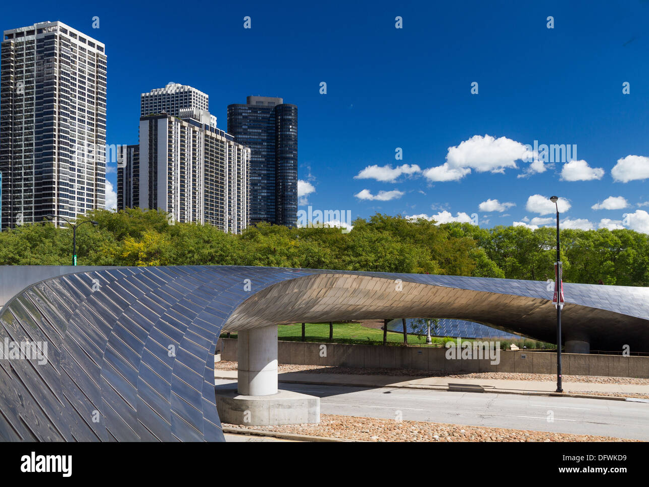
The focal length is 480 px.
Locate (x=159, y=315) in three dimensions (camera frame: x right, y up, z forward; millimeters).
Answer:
(-3136, -1377, 9042)

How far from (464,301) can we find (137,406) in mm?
19550

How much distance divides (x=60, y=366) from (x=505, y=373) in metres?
25.5

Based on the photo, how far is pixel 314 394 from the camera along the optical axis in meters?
22.4

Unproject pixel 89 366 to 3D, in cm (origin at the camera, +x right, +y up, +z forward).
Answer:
(-313, -164, 635)

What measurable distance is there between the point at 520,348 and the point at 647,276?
34056 mm

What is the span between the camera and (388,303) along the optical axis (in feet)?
65.8

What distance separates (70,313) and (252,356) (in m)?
9.93

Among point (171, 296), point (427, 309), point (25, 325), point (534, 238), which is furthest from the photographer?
point (534, 238)

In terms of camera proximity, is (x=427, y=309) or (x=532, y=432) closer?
(x=532, y=432)

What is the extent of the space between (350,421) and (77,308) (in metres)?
11.1

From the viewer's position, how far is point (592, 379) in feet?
82.2

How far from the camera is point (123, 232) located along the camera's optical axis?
5955 centimetres

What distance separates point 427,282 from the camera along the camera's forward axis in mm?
20413

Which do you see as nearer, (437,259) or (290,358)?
(290,358)

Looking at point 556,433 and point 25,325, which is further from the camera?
point 556,433

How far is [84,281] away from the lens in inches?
378

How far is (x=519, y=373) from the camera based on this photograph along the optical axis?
26814mm

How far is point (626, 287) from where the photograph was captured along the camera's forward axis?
27.9m

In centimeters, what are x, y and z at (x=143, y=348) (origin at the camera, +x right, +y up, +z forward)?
(-289, -167, 759)

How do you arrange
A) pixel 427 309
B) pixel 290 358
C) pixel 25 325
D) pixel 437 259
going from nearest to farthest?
pixel 25 325
pixel 427 309
pixel 290 358
pixel 437 259

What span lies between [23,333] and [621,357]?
28.1 meters
